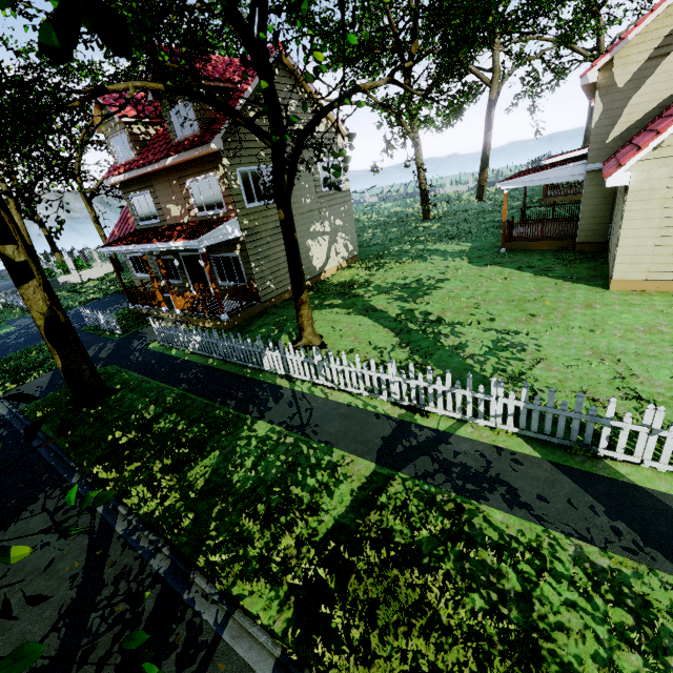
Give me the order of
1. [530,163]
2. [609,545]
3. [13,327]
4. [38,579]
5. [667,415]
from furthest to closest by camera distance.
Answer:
[530,163] > [13,327] > [667,415] > [38,579] > [609,545]

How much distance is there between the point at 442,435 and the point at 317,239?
499 inches

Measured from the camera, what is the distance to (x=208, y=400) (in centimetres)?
880

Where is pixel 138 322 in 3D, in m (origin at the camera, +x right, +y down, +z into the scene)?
(-9.37, -0.67, 15.91)

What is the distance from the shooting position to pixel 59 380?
11719 mm

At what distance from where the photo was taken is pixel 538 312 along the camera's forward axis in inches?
389

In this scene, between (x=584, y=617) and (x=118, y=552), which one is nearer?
(x=584, y=617)

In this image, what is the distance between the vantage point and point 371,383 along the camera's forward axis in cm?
817

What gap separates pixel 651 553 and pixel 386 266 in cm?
1503

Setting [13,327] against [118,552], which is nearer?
[118,552]

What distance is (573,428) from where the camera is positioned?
537 cm

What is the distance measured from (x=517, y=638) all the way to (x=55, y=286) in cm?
3608

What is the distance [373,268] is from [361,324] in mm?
7171

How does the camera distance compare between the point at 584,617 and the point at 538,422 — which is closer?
the point at 584,617

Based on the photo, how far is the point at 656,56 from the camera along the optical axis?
11.1m

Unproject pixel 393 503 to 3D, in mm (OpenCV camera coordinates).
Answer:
(888, 2583, 5215)

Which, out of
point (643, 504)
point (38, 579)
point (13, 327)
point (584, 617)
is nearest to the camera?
point (584, 617)

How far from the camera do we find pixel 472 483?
5.27m

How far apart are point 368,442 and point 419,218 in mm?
28292

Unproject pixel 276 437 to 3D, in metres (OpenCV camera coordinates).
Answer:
(-1.26, 2.12, 7.04)

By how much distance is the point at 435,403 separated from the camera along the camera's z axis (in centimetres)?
711

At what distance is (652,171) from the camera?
883cm

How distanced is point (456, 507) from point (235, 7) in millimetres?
10882
